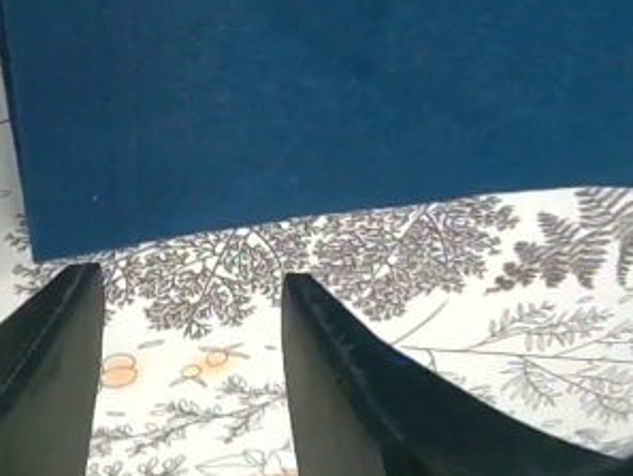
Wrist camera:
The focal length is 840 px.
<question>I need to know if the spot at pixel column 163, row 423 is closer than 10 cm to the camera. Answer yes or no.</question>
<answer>no</answer>
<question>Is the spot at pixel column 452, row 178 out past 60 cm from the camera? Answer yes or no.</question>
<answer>no</answer>
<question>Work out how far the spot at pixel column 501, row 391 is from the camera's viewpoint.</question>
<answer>approx. 32.0 cm</answer>
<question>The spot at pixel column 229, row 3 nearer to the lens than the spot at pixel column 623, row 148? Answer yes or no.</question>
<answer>yes</answer>
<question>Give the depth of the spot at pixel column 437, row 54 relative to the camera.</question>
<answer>approx. 20.1 cm</answer>
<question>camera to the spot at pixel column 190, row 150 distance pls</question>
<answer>approx. 19.6 cm</answer>
